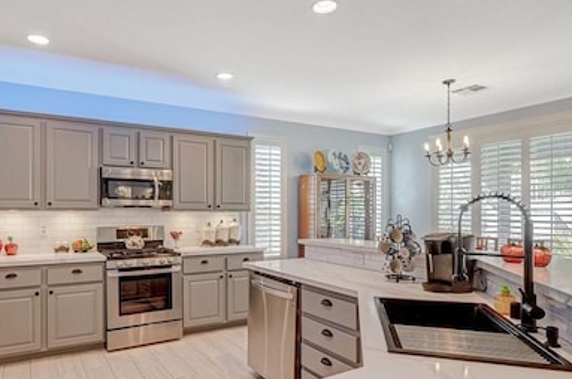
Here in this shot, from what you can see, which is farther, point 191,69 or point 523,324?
point 191,69

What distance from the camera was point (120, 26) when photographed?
274 centimetres

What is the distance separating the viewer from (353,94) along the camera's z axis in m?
4.82

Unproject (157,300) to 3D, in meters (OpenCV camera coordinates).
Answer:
(-1.38, 1.18, 3.76)

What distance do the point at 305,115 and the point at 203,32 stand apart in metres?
2.97

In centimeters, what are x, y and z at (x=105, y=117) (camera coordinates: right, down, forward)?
(-216, -85, 425)

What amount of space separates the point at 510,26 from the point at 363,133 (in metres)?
3.63

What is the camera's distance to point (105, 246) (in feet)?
12.9

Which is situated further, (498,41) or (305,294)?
(498,41)

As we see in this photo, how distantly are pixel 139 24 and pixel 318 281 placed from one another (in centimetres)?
225

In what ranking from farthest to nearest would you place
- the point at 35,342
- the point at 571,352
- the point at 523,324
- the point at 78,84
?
the point at 78,84 → the point at 35,342 → the point at 523,324 → the point at 571,352

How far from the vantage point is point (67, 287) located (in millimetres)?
3251

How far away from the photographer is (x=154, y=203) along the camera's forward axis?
411 centimetres

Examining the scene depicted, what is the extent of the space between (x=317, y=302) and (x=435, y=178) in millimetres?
4503

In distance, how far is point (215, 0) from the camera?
2.52 metres

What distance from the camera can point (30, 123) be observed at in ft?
11.0

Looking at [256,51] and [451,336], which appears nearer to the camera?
[451,336]

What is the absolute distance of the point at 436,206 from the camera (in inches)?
249

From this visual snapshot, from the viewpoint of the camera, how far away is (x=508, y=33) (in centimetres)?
332

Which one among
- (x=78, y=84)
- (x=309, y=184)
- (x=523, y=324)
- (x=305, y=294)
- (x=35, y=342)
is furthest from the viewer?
(x=309, y=184)

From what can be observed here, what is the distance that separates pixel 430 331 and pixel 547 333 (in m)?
0.38

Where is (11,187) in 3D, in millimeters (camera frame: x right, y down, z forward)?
(-2622, -24, 3235)

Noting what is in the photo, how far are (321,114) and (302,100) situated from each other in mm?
786
